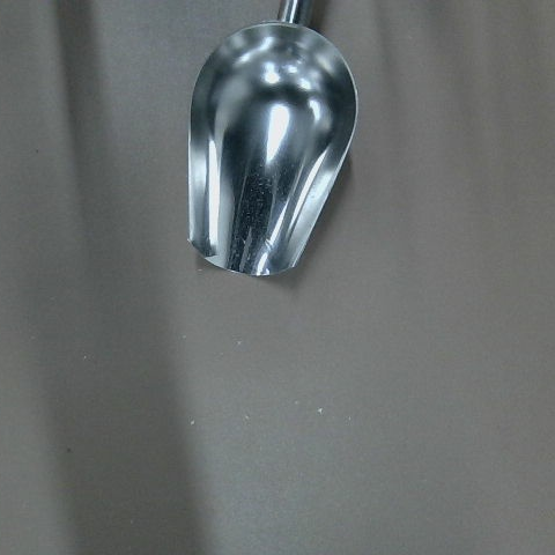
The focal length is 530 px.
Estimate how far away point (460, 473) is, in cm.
35.3
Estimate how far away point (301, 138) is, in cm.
32.6
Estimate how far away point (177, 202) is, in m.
0.352
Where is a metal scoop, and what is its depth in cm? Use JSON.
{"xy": [271, 162], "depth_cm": 32.9}
